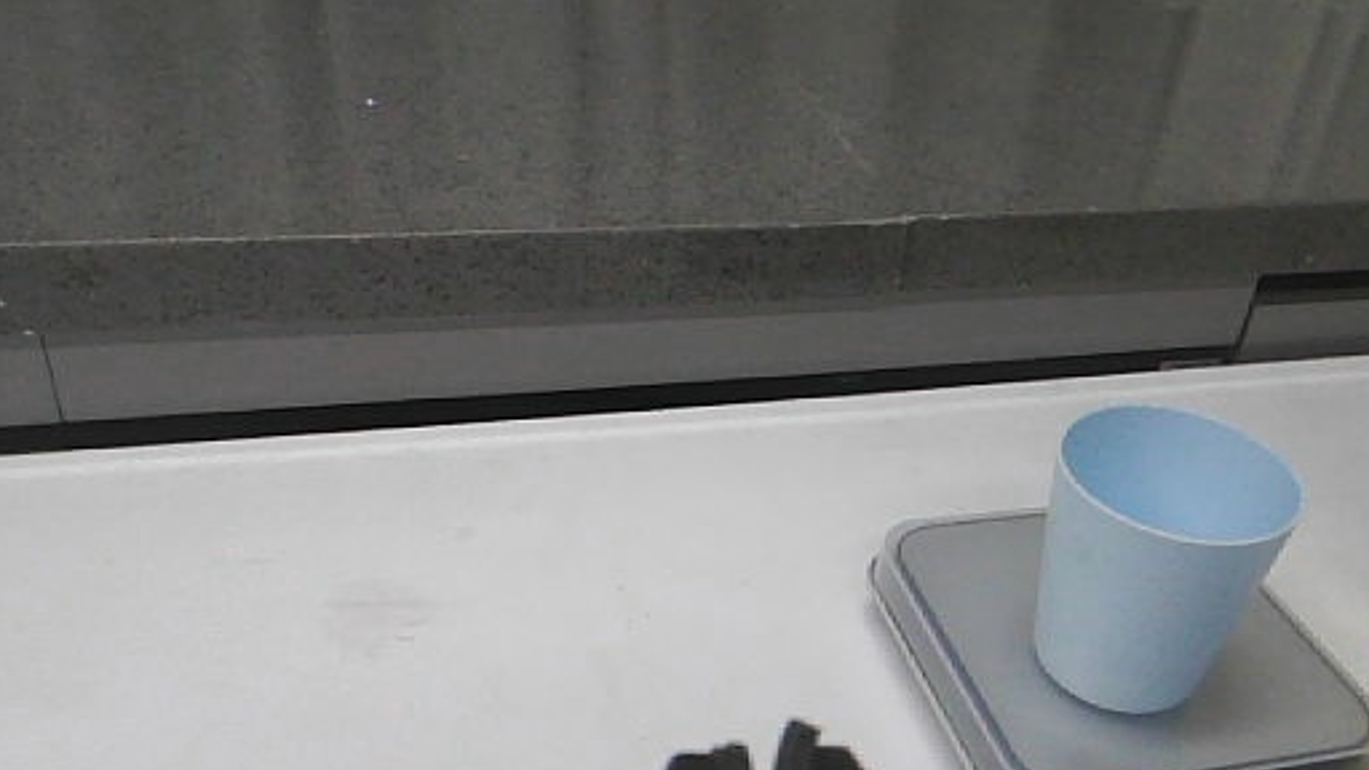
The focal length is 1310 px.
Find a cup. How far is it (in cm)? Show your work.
Pixel: (1175, 509)
Edge pixels: (1073, 694), (1211, 417)
Size in pixels = √((1211 − 1073)² + (694 − 417)²) = 309 px
Real size ≈ 10.3 cm
Depth = focal length × real size / size in pixels = 1310 × 10.3 / 309 = 43.7 cm
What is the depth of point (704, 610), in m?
0.522
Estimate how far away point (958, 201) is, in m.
0.632
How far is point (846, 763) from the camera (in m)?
0.116
